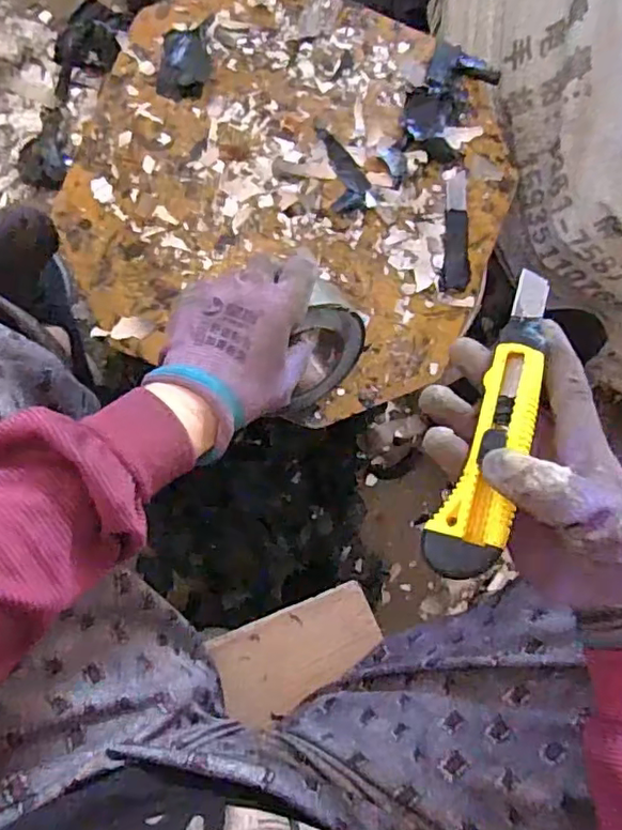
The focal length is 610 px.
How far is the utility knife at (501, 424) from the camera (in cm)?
35.6
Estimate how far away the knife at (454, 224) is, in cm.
54.0
